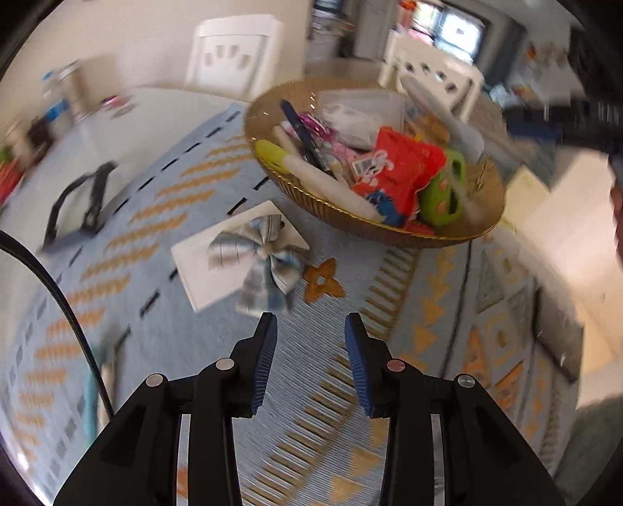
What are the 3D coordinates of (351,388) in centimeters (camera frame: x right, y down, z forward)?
(3.0, 8.9, 14.7)

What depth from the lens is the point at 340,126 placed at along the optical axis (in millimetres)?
202

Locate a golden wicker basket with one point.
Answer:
(479, 230)

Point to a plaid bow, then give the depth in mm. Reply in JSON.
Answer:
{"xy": [261, 256], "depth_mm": 173}

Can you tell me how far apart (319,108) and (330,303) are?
0.625 feet

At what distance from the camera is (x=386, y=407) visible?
0.064 m

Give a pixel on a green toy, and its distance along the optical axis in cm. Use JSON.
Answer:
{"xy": [444, 194], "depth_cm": 17.3}

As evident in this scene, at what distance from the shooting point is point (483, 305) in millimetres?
189

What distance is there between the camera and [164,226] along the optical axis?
19.7 cm

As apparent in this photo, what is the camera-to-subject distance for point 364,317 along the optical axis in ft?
0.575

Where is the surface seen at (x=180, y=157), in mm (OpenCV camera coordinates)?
(-160, -128, 249)

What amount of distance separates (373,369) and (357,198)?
98 millimetres

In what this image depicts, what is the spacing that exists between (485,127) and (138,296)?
76.16 inches

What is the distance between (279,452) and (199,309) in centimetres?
11.8

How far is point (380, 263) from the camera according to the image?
20.0 cm

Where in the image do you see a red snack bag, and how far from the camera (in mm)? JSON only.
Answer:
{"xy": [401, 171], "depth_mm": 146}

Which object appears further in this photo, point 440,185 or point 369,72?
point 369,72

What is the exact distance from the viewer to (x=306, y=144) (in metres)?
0.194

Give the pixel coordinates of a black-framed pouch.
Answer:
(78, 202)

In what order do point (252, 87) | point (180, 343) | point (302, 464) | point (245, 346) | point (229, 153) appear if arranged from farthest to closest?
1. point (252, 87)
2. point (229, 153)
3. point (180, 343)
4. point (302, 464)
5. point (245, 346)

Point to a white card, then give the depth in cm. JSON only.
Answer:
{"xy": [203, 268], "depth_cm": 17.9}

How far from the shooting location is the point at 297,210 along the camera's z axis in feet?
0.723
